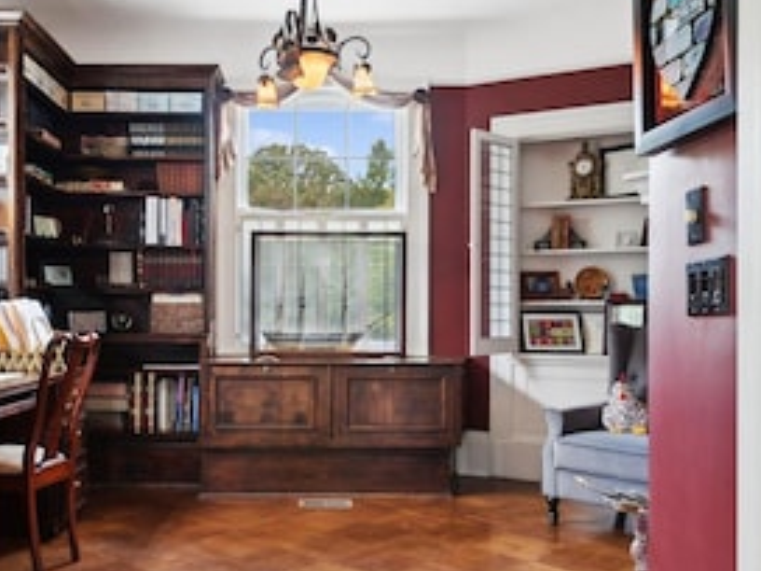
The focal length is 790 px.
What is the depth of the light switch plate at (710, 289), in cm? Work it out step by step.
Endpoints: (711, 257), (711, 317)
Real size ≈ 12.9 cm
Size in the image = 317 - 257 = 60 px
Depth = focal length * real size / size in the image = 790 * 12.9 / 60 = 169.8 cm
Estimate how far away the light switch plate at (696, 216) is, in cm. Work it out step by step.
Endpoints: (696, 186), (698, 245)
Real size ≈ 13.1 cm
Size in the image = sqrt((698 - 696)^2 + (245 - 186)^2) = 59 px
Depth = focal length * real size / size in the image = 790 * 13.1 / 59 = 175.4 cm
